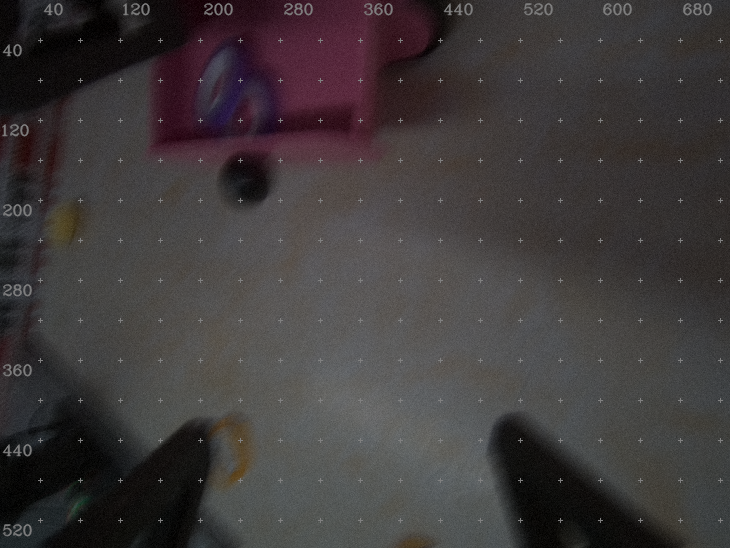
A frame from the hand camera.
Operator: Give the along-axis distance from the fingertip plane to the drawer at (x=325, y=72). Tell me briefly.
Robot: Around 15.0 centimeters to go.
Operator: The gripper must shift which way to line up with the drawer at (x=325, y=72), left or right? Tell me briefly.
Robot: left
